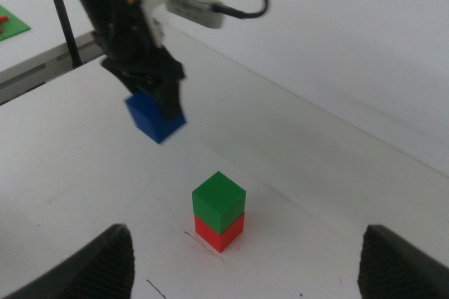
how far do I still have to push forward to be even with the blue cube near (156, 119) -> It's 30.7 cm.
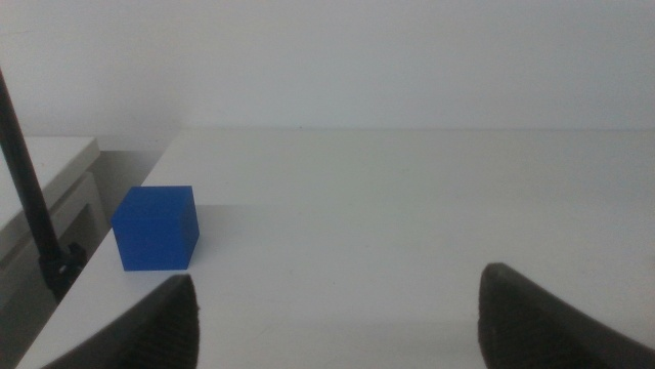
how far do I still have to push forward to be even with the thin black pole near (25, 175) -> It's 31.0 cm.
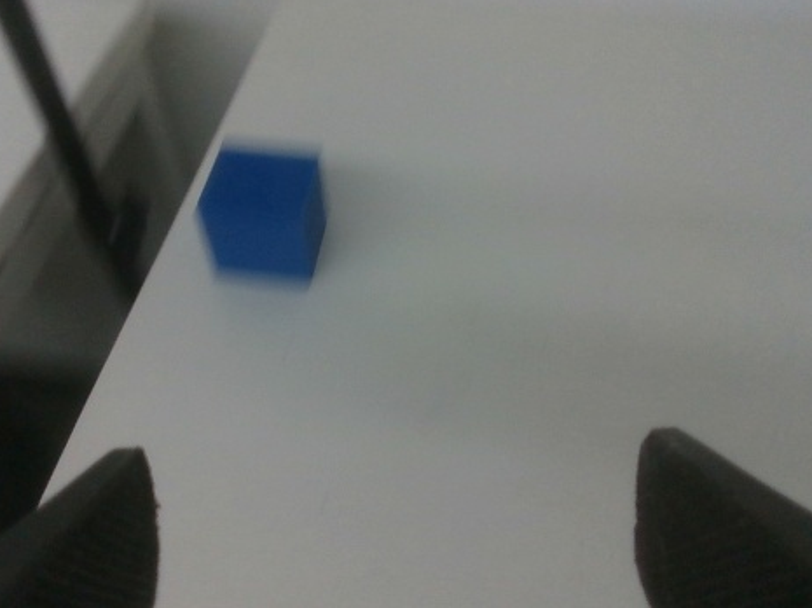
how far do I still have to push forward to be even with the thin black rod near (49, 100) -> It's 36.0 cm.
